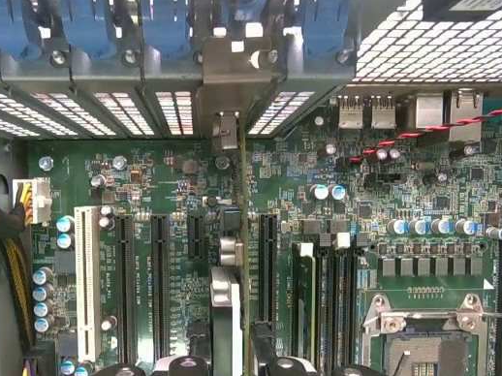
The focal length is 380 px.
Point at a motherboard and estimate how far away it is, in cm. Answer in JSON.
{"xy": [370, 258], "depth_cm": 22.5}
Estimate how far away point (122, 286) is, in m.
0.22
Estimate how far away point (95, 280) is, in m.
0.21
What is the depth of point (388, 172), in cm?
21.0
